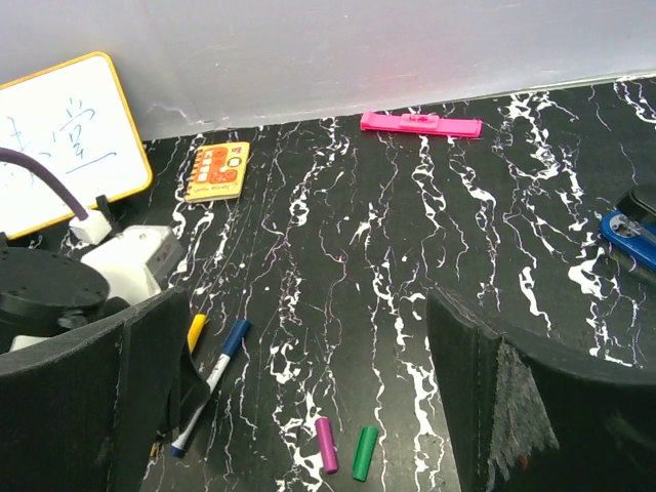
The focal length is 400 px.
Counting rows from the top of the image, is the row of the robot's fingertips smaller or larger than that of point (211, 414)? smaller
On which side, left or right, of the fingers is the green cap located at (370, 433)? right
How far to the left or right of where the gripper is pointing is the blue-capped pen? left: 3.2 inches
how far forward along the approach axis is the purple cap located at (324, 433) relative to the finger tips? about 0.6 inches
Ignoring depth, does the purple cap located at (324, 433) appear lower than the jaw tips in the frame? yes
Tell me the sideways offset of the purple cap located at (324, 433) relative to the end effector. right: 0.2 inches
